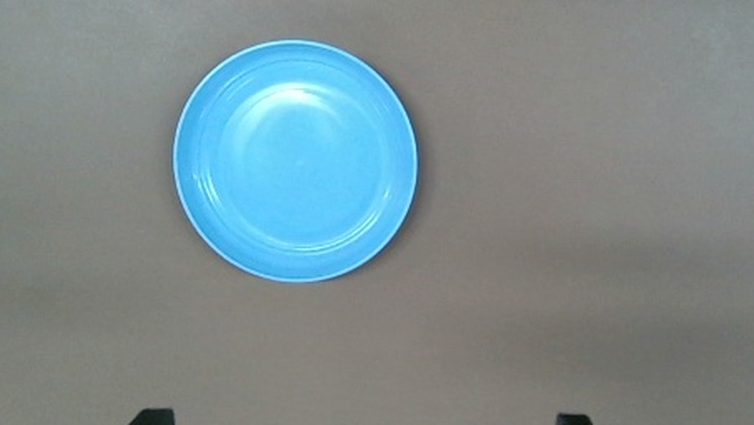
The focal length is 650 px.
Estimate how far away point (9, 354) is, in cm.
57.0
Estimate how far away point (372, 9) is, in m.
0.534
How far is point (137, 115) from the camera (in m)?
0.543
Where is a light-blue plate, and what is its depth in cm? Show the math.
Location: (297, 147)
Edge pixels: (173, 160), (416, 160)
Size in pixels = 416 − 173 = 243 px
True size ≈ 20.1 cm
Depth = focal length × true size / size in pixels = 650 × 20.1 / 243 = 53.8 cm
